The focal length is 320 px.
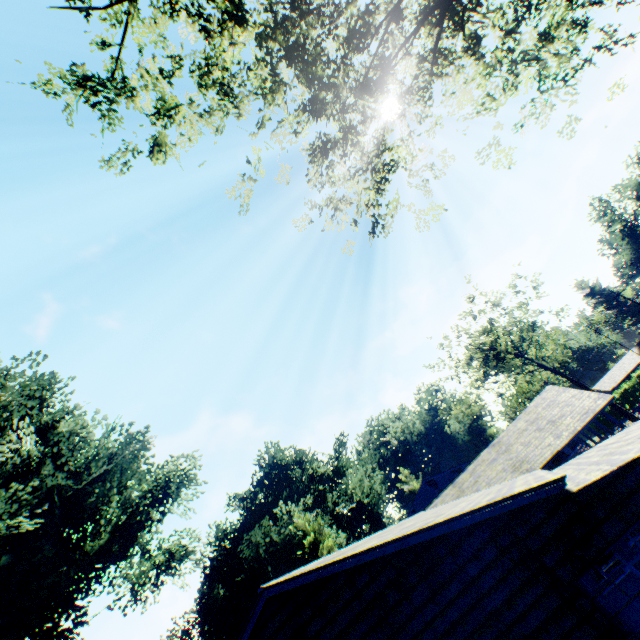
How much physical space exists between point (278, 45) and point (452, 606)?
14.6 m

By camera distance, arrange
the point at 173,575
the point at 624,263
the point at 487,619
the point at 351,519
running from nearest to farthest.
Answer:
the point at 487,619 → the point at 173,575 → the point at 351,519 → the point at 624,263

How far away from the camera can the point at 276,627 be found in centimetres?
740

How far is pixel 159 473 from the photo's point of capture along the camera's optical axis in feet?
99.5

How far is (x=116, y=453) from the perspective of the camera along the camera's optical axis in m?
27.7

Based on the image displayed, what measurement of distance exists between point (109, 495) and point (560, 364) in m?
53.8

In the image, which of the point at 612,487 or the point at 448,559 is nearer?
the point at 612,487

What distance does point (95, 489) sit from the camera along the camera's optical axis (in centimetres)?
2572

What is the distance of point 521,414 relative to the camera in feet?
61.8

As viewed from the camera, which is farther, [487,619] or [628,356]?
[628,356]

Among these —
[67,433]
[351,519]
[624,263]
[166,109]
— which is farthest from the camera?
[624,263]

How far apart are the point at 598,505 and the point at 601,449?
19.0 ft

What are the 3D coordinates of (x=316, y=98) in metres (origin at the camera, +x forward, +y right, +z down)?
(9.23, -0.10, -6.39)

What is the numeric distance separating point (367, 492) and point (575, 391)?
3264 centimetres

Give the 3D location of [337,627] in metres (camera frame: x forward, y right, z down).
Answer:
(6.80, 0.37, 6.54)

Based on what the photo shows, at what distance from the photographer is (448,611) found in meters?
6.02

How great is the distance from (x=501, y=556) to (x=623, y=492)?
2.35 meters

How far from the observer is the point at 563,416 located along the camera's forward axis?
14.9m

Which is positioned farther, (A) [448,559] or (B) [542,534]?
(A) [448,559]

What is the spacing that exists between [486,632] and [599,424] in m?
14.1

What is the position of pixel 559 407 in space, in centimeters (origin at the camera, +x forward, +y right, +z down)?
(1585, 1186, 433)

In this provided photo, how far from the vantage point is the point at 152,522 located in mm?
26828

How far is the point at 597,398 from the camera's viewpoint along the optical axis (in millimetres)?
13789
